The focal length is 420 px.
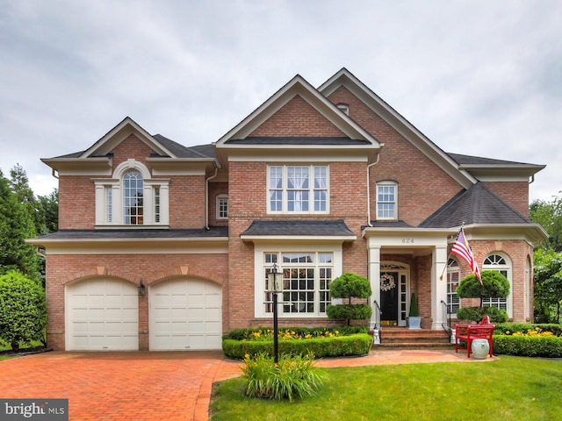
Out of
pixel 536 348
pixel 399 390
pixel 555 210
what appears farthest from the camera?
pixel 555 210

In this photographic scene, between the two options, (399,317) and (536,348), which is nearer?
(536,348)

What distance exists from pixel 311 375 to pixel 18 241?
25.5 meters

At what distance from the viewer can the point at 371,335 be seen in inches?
549

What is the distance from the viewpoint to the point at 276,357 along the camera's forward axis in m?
8.84

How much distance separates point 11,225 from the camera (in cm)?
2719

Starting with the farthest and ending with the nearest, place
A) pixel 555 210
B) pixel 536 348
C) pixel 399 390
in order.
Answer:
pixel 555 210
pixel 536 348
pixel 399 390

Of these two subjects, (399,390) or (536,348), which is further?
(536,348)

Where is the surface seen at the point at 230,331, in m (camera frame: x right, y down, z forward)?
(-1.64, 3.93, 13.84)

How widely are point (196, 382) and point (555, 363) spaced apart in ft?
29.9

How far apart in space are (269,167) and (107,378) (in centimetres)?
817

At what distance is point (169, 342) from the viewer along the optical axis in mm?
15188

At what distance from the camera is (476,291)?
501 inches

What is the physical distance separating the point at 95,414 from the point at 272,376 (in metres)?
3.19

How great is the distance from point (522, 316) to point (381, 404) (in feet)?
29.5

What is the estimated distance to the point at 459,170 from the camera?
17.3m

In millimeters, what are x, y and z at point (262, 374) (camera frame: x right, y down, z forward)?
(-365, 3166, 8211)

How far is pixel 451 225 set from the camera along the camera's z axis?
1536 centimetres

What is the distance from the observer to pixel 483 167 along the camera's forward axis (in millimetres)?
17531

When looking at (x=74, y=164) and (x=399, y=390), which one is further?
(x=74, y=164)

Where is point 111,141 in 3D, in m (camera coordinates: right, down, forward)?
(-6.50, -2.63, 16.23)

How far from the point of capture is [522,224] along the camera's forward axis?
13.9 m

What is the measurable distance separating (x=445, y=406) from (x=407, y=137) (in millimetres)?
12108
